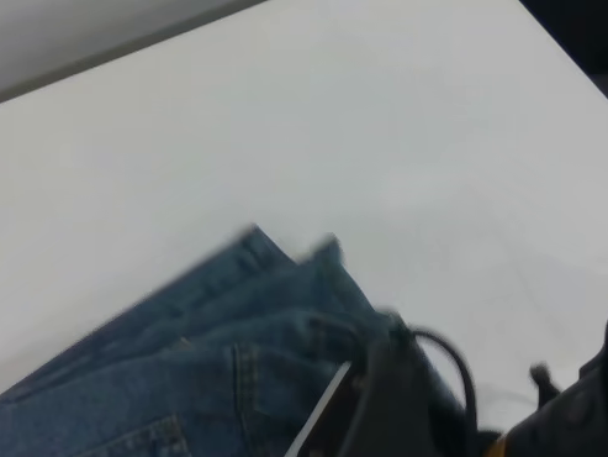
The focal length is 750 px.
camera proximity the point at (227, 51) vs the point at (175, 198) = point at (175, 198)
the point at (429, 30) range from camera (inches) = 27.8
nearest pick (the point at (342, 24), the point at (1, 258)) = point at (1, 258)
